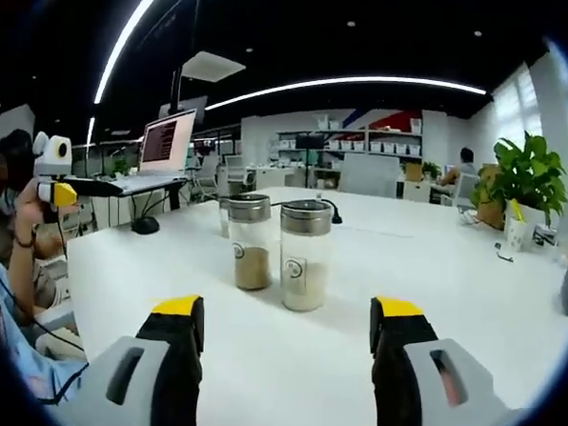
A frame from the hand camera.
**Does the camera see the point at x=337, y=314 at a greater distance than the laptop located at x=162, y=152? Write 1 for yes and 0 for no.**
0

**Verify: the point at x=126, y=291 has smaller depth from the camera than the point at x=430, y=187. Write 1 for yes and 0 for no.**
1

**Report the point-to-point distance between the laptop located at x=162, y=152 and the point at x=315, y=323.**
around 29.8 in

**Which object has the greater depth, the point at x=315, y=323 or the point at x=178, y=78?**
the point at x=178, y=78

